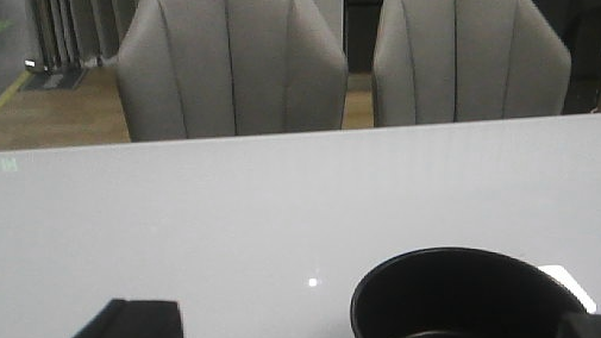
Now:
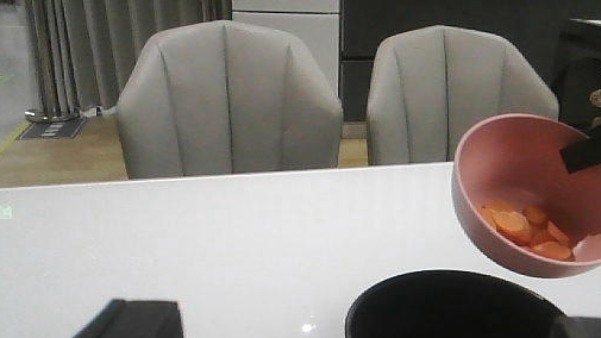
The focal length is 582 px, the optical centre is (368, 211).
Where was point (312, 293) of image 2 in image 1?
[317, 265]
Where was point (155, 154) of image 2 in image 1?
[156, 111]
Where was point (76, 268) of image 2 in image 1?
[78, 238]
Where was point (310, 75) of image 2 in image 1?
[313, 28]
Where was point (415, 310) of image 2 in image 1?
[422, 287]
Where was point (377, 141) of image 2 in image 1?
[383, 97]
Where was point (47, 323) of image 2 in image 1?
[50, 296]
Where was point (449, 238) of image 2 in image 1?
[456, 205]
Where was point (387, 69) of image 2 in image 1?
[394, 22]
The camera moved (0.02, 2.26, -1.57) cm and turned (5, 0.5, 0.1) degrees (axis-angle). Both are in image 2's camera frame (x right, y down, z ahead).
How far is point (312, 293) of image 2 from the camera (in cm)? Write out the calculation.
Match in image 1: (317, 265)
Lens distortion: small
Without the rotation = (317, 265) rotated by (-5, -0.5, -0.1) degrees = (311, 317)
Disparity in y = 317 − 293 = 24 px
Pixels from centre = 317 − 211 = 106 px
Depth = (focal length × move down − pixels from centre × move ahead) / disparity = (582 × 2.26 − 106 × (-1.57)) / 24 = (1315.32 − (-166.42)) / 24 = 1481.74 / 24 = 61.7 cm
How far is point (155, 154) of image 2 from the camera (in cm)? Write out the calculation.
Match in image 1: (156, 111)
Lens distortion: small
Without the rotation = (156, 111) rotated by (-5, -0.5, -0.1) degrees = (152, 163)
Disparity in y = 163 − 154 = 9 px, too small to triangulate
Depth ≈ 125.0 cm
